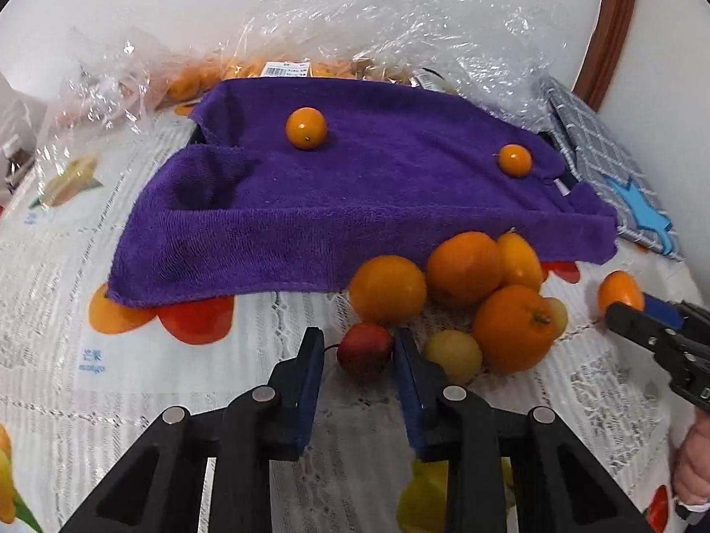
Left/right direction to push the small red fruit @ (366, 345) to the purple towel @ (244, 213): left.
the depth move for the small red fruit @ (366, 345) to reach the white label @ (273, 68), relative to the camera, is farther
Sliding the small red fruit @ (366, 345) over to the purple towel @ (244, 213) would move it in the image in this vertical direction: up.
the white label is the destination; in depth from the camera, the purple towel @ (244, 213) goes farther
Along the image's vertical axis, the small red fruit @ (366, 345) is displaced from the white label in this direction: down.
